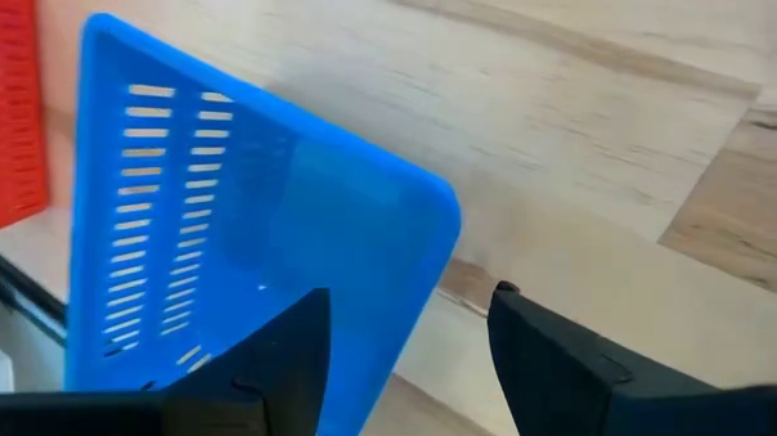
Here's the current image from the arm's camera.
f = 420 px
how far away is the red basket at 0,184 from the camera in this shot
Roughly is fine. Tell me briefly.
That's 23 centimetres.

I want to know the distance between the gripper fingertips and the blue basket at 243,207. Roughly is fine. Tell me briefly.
10 centimetres.

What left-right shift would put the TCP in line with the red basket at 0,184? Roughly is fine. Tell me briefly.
From here, 22 centimetres left.

